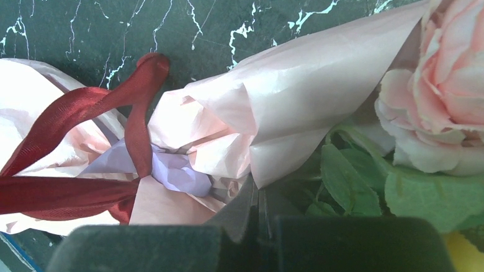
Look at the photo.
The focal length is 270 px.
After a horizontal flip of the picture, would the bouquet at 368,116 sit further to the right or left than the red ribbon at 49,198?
left
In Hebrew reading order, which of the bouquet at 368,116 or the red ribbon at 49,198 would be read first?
the bouquet
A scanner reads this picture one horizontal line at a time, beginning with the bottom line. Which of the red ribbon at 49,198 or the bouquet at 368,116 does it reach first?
the red ribbon
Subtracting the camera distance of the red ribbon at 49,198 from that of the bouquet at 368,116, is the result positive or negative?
negative
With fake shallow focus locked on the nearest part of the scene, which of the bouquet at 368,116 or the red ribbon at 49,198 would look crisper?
the bouquet
